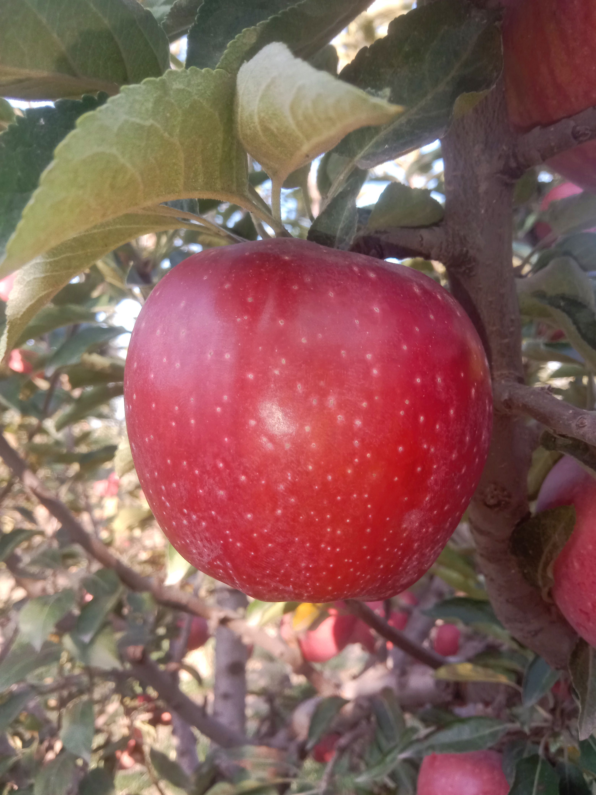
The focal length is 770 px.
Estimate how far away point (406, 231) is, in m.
0.26
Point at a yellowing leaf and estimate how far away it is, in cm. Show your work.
Position in the image: (298, 112)
Edge pixels: (237, 112), (401, 110)
Size in the image = sqrt((401 - 237)^2 + (112 - 110)^2) = 164 px
Physical size: about 3.7 cm
Depth = focal length * physical size / size in the image = 770 * 3.7 / 164 = 17.4 cm
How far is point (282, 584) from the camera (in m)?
0.23
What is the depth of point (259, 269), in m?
0.22
